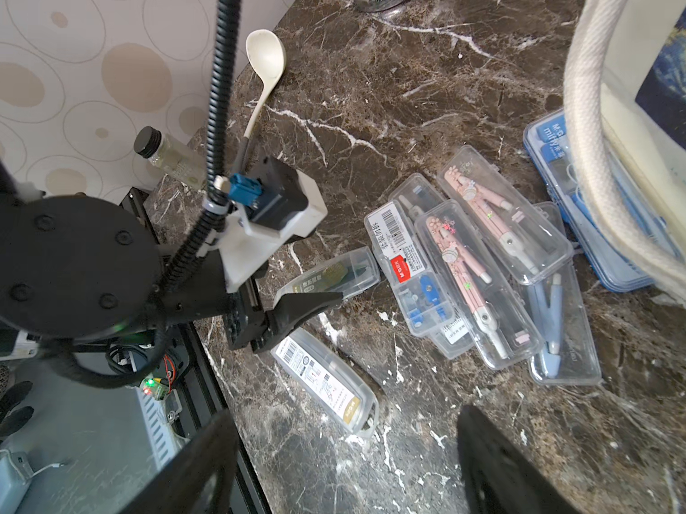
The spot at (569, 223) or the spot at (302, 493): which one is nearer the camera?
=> the spot at (569, 223)
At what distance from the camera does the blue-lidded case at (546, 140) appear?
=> 28 centimetres
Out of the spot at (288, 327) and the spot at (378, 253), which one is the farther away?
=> the spot at (378, 253)
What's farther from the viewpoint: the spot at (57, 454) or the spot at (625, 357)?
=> the spot at (57, 454)
